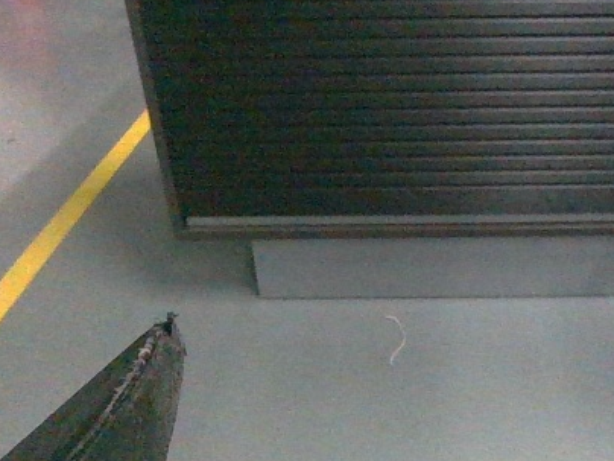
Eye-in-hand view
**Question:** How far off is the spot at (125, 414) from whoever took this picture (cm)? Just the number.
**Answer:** 8.5

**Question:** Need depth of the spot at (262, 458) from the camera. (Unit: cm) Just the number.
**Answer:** 74.6

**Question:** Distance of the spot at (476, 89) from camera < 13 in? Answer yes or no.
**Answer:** no

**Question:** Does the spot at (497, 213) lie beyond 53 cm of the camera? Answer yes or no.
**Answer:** yes

